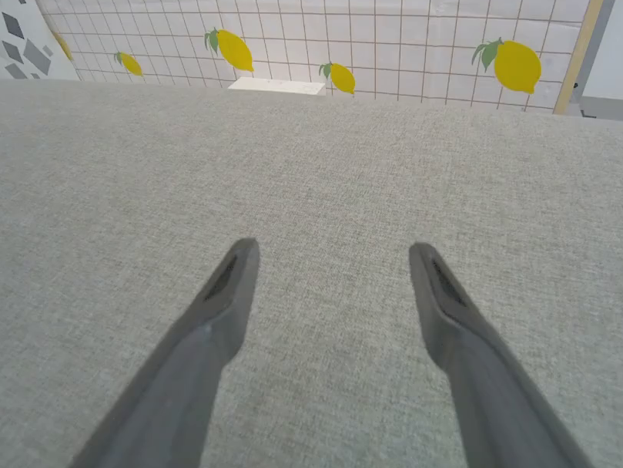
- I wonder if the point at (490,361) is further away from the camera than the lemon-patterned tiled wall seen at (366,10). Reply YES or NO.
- NO.
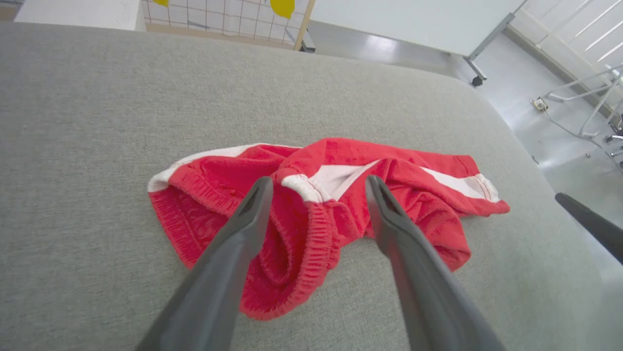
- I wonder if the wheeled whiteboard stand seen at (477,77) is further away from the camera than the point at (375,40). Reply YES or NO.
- YES.
